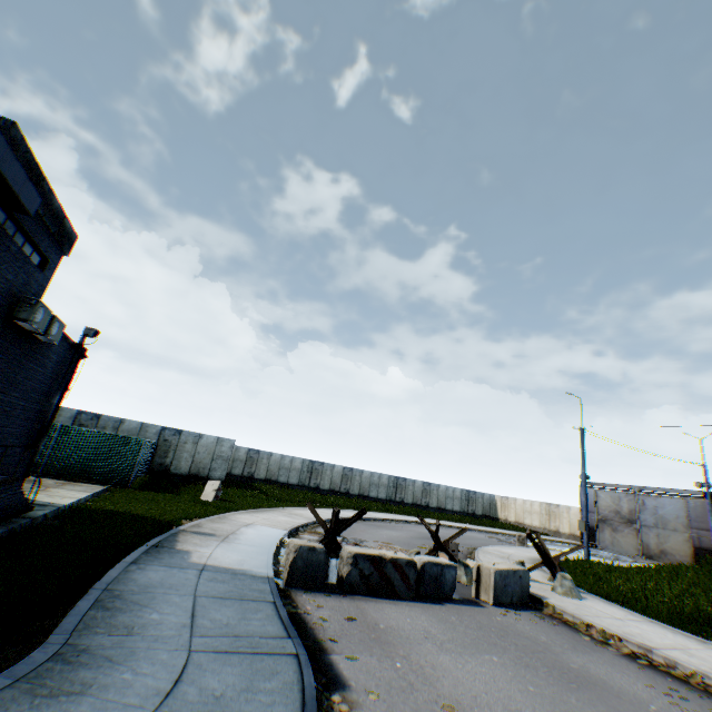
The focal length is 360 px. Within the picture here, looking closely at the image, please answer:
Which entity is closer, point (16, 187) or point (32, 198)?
point (16, 187)

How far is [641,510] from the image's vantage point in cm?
3319

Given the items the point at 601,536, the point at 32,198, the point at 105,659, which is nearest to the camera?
the point at 105,659

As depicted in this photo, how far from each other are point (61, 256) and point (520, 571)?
15.1 meters

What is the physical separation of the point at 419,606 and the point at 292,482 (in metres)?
32.6

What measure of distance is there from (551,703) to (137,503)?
526 inches

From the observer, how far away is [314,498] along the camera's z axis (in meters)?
28.7

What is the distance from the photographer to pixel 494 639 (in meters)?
6.93

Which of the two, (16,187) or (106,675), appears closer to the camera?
(106,675)

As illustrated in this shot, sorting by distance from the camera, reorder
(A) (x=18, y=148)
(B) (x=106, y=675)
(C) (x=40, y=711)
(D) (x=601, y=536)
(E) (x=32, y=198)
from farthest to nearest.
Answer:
(D) (x=601, y=536), (A) (x=18, y=148), (E) (x=32, y=198), (B) (x=106, y=675), (C) (x=40, y=711)

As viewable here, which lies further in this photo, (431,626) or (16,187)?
(431,626)

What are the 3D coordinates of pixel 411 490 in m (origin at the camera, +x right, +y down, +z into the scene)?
(6.80, 16.56, 43.97)

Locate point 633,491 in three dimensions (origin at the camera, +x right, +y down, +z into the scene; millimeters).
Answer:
(26558, 12933, 34062)

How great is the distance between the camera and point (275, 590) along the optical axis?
22.5 ft

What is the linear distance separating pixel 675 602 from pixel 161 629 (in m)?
14.9

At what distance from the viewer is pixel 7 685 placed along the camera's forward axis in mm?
3199

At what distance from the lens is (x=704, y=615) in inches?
432

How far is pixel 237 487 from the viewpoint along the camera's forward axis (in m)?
24.9

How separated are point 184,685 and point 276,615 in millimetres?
2282

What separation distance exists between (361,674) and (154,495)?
49.7ft

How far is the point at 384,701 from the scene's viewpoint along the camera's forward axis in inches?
170

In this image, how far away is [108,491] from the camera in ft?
53.6

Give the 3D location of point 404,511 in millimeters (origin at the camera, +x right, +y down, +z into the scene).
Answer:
(4694, 15053, 34531)
